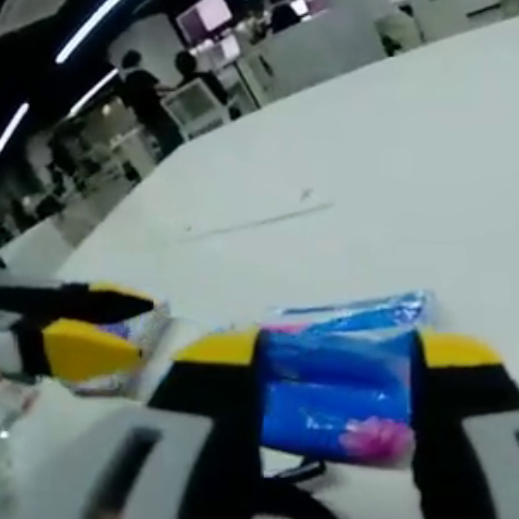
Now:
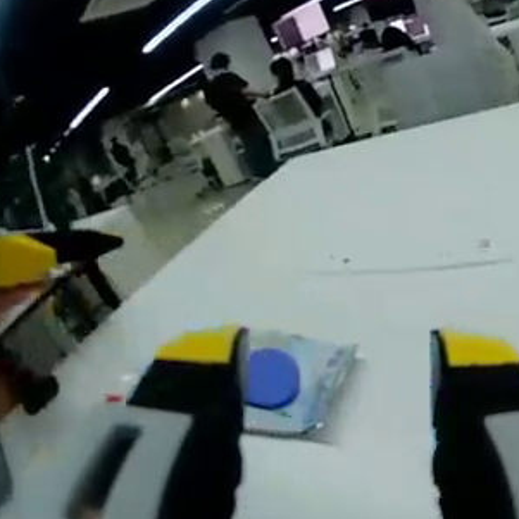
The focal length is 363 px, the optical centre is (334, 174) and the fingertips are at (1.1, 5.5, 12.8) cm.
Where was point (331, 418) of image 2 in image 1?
[142, 375]
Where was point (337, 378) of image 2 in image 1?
[143, 335]
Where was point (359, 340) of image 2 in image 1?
[172, 300]
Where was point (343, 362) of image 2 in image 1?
[152, 320]
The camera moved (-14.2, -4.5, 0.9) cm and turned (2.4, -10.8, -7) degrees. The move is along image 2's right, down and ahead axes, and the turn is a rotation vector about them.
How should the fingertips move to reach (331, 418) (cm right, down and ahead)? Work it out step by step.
In image 1: (142, 375)
Lens distortion: too large to triangulate
Estimated depth ≈ 27.2 cm
Right of the camera ≈ -0.3 cm
Down from the camera ≈ 21.9 cm
Offset = (right, down, depth) − fingertips = (-0.3, 21.9, 27.2) − (1.1, 5.5, 12.8) = (-1.4, 16.4, 14.4) cm
Is that point where the fingertips would close? no
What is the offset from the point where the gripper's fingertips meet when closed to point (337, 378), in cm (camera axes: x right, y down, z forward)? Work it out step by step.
In image 1: (143, 335)
Lens distortion: too large to triangulate
Estimated depth ≈ 29.3 cm
Right of the camera ≈ 0.2 cm
Down from the camera ≈ 18.6 cm
Offset = (right, down, depth) − fingertips = (0.2, 18.6, 29.3) − (1.1, 5.5, 12.8) = (-0.9, 13.1, 16.5) cm
Is that point where the fingertips would close? no
